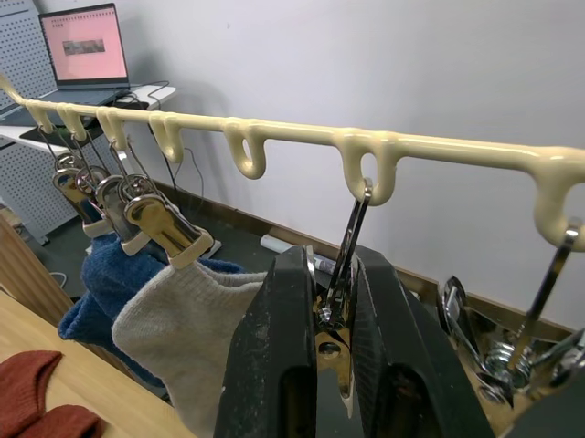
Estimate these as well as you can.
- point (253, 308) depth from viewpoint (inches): 2.9
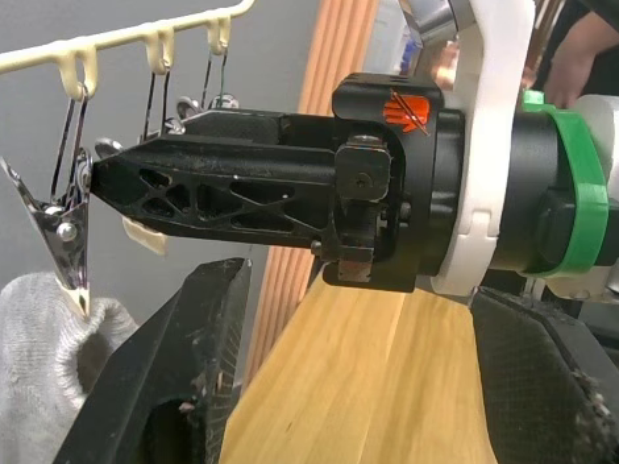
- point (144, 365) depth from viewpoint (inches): 2.6
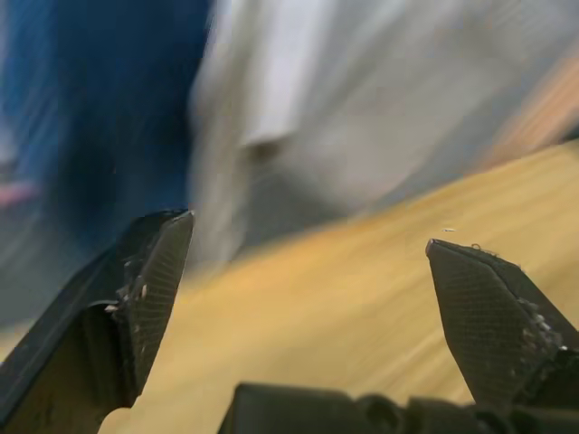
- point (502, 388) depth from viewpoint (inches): 2.8
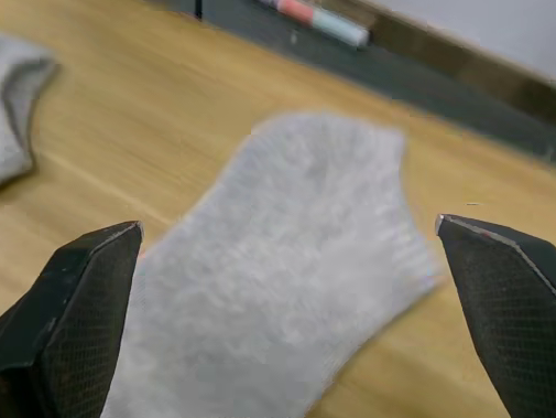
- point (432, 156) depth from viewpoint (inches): 9.2
